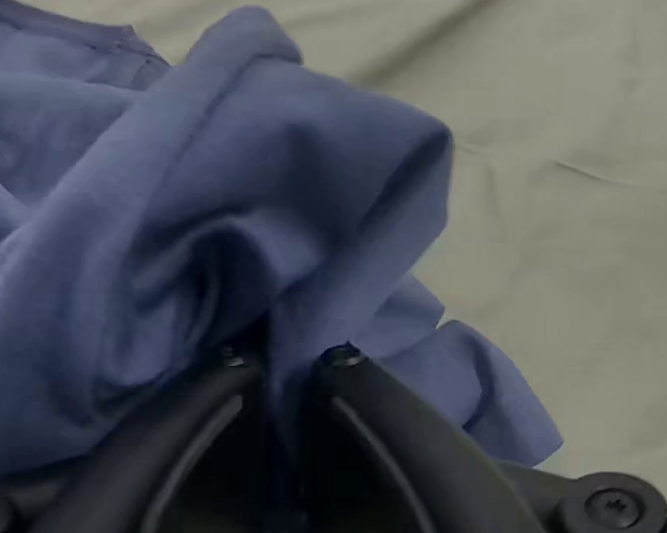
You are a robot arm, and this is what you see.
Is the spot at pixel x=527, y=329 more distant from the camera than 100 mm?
Yep
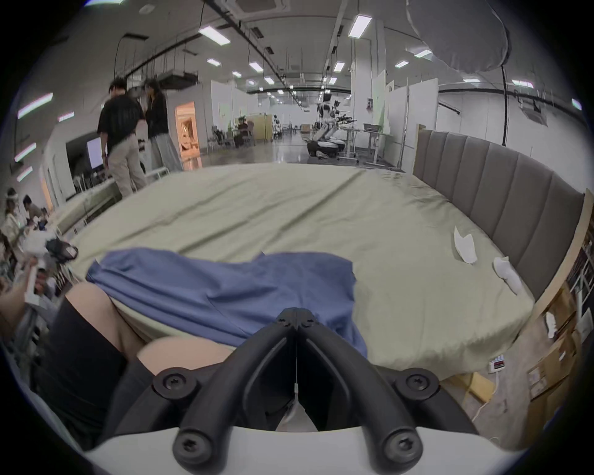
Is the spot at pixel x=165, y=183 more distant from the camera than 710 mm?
Yep
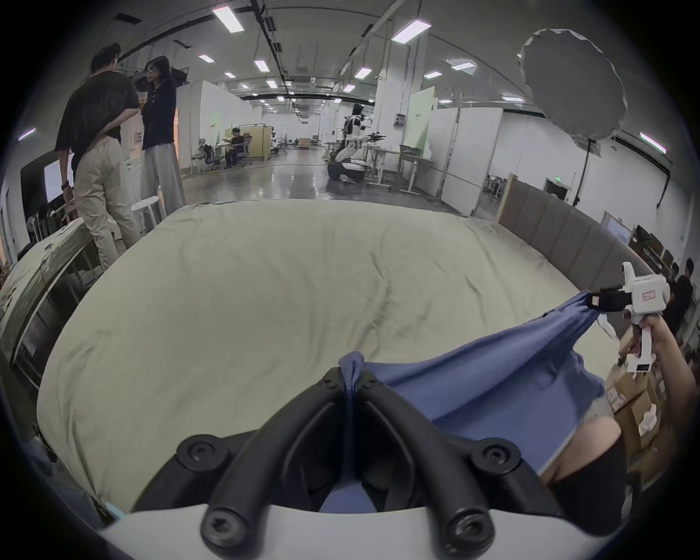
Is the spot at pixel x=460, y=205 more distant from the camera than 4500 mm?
Nope
